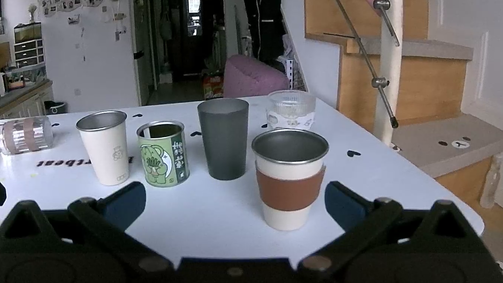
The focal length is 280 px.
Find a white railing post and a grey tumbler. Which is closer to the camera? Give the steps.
White railing post: at (390, 69), depth ≈ 51.8 cm
Grey tumbler: at (224, 117), depth ≈ 37.6 cm
Compare the depths: 37.6 < 51.8
Answer: grey tumbler
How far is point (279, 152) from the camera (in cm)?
31.5
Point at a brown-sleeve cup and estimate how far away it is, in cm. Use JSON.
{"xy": [286, 195], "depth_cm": 27.7}
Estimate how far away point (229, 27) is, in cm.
291.9
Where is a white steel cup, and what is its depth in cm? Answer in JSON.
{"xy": [110, 133], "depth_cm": 36.7}
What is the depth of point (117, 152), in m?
0.386
